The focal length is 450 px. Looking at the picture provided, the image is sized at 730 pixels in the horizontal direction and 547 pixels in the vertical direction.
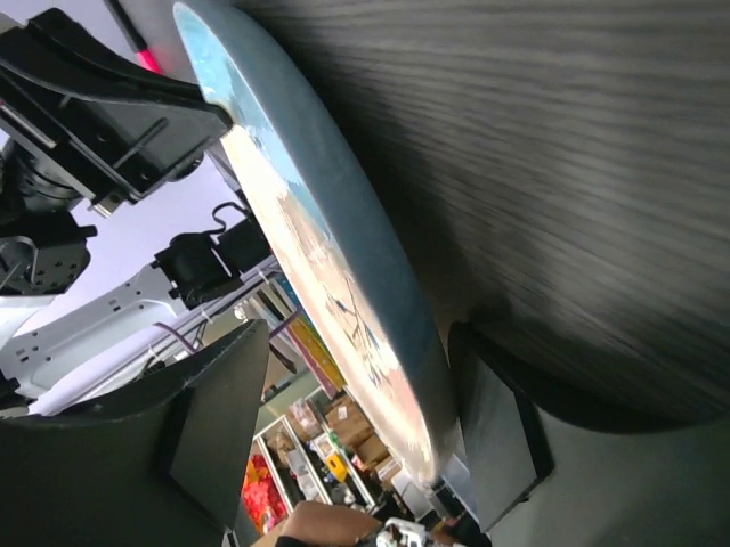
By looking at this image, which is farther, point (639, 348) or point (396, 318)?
point (396, 318)

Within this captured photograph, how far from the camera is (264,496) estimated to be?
4.089 meters

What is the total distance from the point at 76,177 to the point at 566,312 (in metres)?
0.274

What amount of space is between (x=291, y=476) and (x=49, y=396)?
385.1 cm

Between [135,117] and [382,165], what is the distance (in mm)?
181

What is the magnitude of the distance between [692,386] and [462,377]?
6.2cm

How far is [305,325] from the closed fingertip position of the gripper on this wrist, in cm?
76.7

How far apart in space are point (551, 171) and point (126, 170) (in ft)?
0.844

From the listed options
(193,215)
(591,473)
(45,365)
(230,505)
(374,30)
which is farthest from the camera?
(193,215)

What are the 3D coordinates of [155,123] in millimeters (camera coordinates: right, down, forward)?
(-114, -81, 240)

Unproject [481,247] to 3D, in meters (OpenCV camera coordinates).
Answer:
(0.027, -0.006, 0.105)

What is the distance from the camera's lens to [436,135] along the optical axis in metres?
0.091

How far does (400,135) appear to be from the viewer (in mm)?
105

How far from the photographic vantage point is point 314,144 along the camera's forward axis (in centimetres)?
10.1

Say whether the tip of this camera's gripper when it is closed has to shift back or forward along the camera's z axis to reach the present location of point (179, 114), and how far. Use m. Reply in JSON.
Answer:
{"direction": "forward", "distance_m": 0.085}

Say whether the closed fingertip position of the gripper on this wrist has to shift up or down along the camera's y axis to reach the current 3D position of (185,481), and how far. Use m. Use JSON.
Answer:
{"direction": "down", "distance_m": 0.020}

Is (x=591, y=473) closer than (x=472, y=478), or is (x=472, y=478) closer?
(x=591, y=473)

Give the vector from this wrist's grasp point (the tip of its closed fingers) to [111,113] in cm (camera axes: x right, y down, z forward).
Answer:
(-13.7, -10.5, 9.2)

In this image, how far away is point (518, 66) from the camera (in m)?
0.060

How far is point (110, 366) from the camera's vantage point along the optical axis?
2.779ft

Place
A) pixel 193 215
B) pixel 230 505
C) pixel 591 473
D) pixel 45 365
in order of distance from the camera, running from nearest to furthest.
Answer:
pixel 591 473, pixel 230 505, pixel 45 365, pixel 193 215

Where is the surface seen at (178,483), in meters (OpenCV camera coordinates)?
(-0.033, 0.037, 0.077)

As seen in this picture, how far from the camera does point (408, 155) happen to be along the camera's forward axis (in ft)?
0.355

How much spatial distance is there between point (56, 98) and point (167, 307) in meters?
0.354

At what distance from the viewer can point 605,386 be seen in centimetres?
9.5

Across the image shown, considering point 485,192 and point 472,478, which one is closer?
point 485,192

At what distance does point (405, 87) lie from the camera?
89 mm
